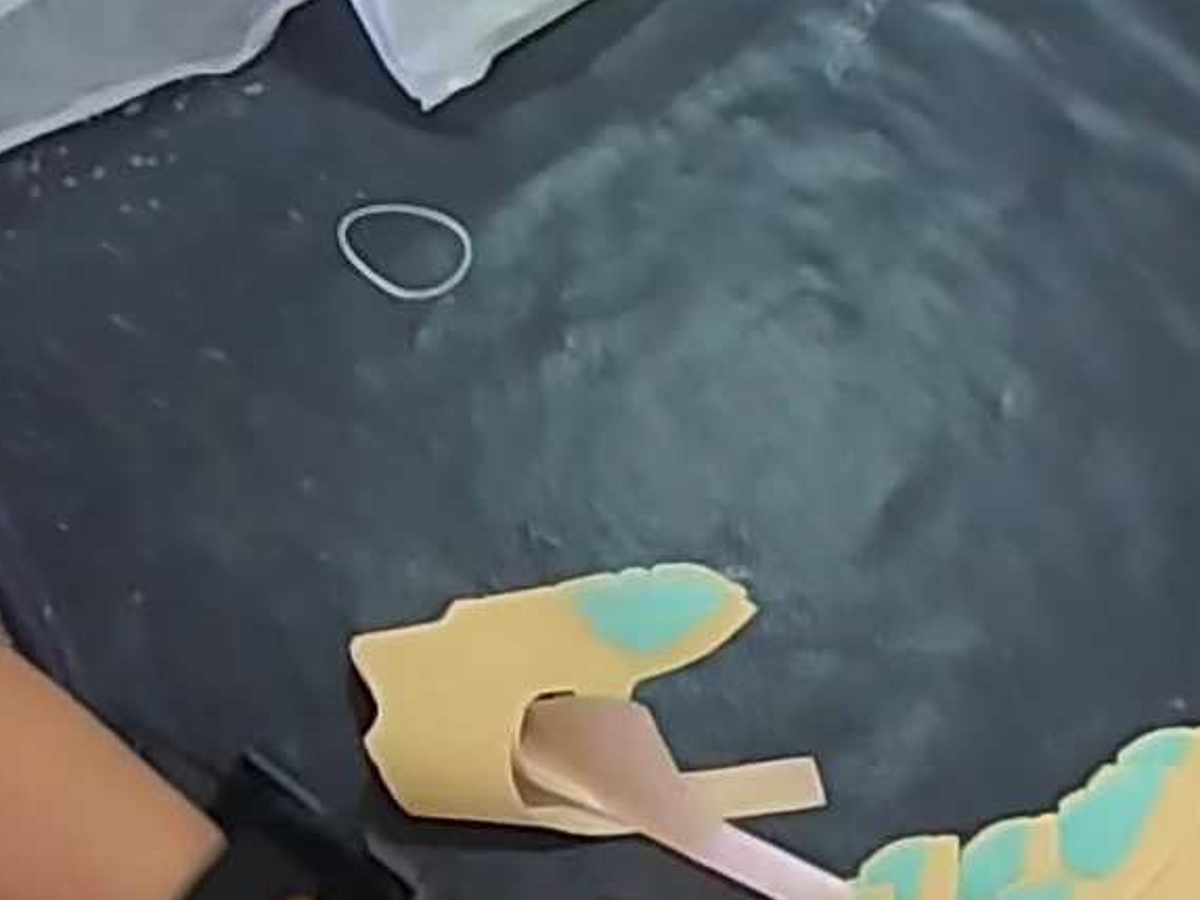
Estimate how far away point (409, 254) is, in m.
0.64
